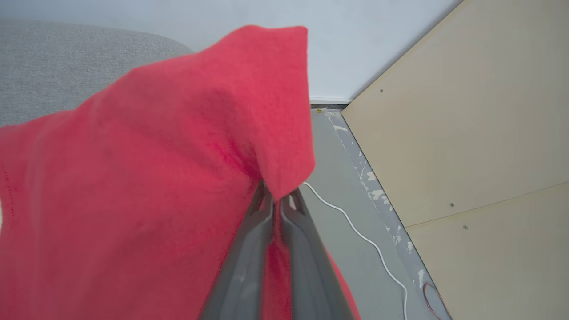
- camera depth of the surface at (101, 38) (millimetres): 262
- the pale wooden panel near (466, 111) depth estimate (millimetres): 575
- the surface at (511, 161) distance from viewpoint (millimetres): 510
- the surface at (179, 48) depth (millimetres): 325
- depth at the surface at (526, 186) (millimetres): 492
